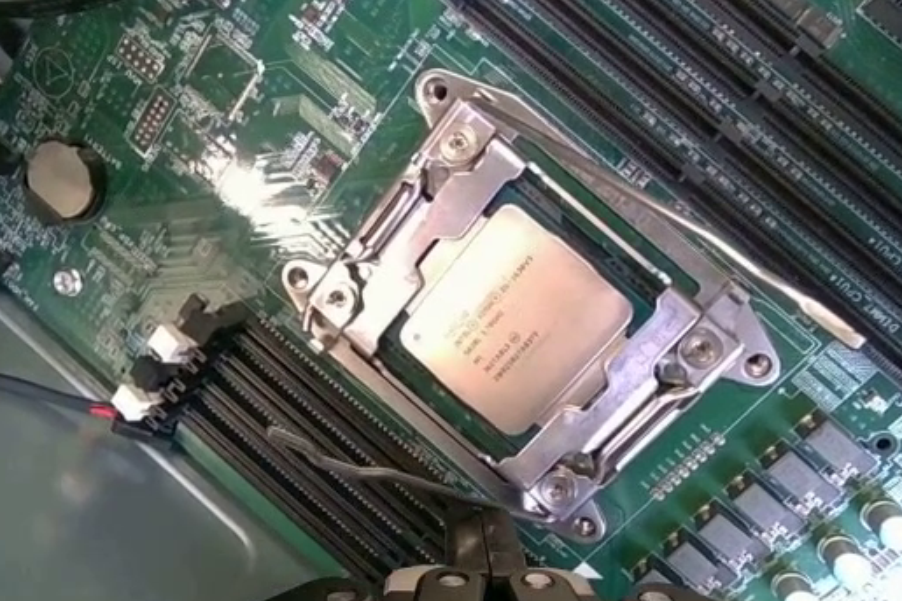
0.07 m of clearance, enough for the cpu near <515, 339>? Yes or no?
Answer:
yes
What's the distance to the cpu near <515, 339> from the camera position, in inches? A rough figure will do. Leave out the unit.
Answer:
6
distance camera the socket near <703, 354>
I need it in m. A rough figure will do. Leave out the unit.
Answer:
0.15
